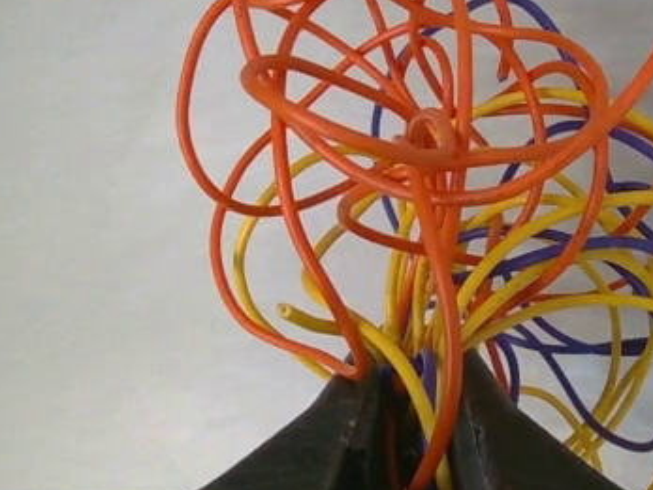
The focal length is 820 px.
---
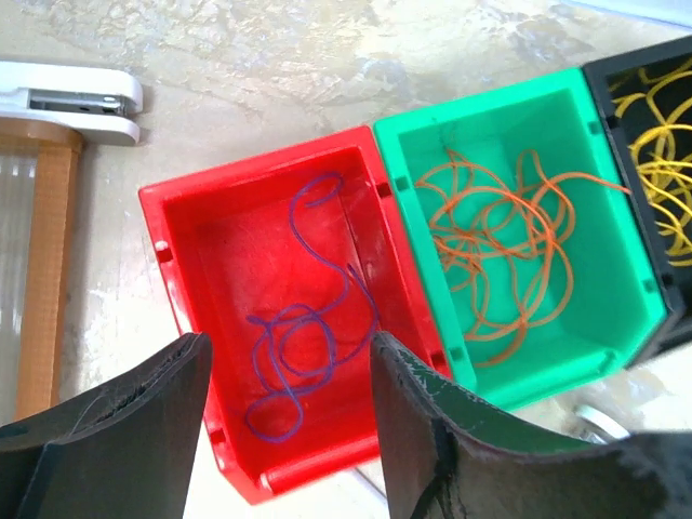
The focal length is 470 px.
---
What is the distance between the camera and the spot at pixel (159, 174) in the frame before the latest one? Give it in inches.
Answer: roughly 9.3 in
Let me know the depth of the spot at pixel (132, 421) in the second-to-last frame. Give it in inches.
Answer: roughly 10.0 in
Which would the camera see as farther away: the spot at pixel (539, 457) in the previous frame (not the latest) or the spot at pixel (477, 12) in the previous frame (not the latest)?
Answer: the spot at pixel (477, 12) in the previous frame (not the latest)
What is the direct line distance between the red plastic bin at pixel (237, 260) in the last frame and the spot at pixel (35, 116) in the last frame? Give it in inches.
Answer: roughly 5.7 in
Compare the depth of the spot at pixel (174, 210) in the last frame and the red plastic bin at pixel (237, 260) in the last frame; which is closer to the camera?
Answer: the spot at pixel (174, 210) in the last frame
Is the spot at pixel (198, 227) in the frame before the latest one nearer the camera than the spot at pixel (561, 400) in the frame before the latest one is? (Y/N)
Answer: N
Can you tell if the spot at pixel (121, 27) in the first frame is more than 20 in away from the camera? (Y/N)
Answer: N
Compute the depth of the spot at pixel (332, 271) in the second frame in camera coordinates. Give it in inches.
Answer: roughly 12.0 in
